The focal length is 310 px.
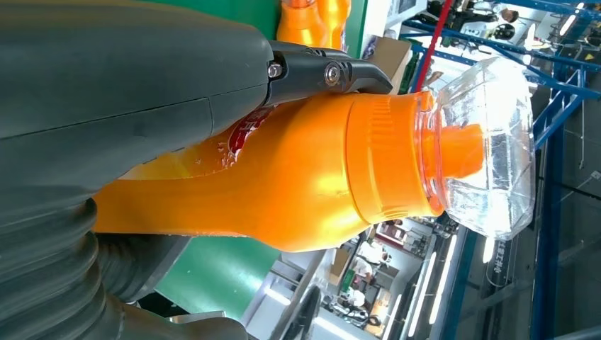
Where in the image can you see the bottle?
(305, 184)

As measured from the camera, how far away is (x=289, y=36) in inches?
17.03
